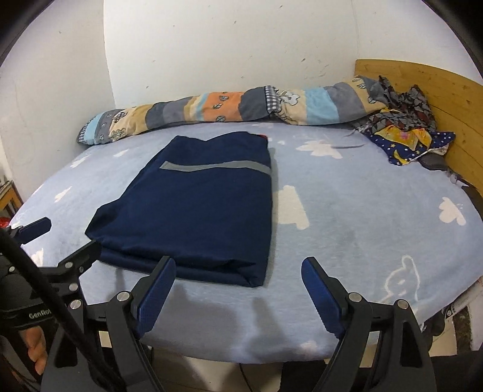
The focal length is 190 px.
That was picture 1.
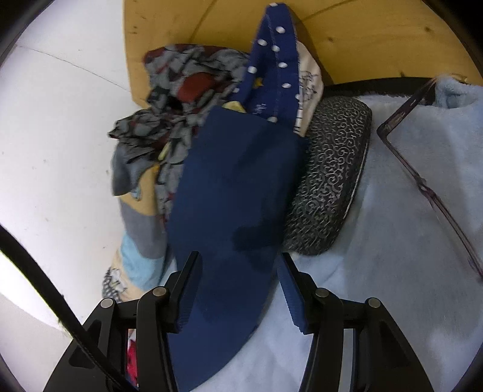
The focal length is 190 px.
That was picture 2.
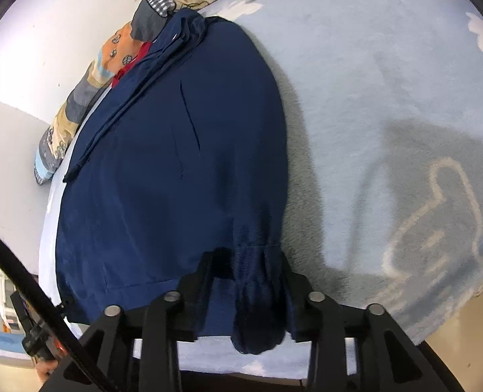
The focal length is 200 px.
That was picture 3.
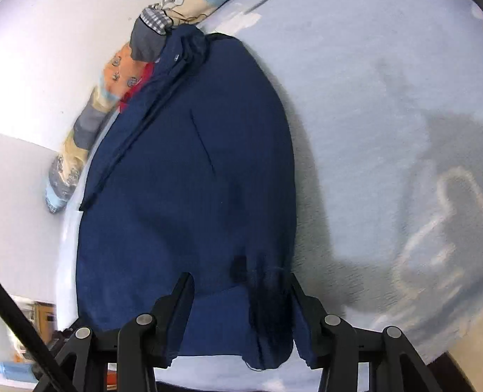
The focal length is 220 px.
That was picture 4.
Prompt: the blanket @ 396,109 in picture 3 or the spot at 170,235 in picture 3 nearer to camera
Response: the blanket @ 396,109 in picture 3

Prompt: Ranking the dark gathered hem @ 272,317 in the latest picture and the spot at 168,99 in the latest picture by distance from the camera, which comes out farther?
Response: the spot at 168,99 in the latest picture

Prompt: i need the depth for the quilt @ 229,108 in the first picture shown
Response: about 0.734 m

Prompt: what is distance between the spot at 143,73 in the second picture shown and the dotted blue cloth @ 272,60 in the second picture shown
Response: about 0.500 m

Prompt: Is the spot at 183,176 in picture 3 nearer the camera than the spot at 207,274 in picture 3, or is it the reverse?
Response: the spot at 207,274 in picture 3

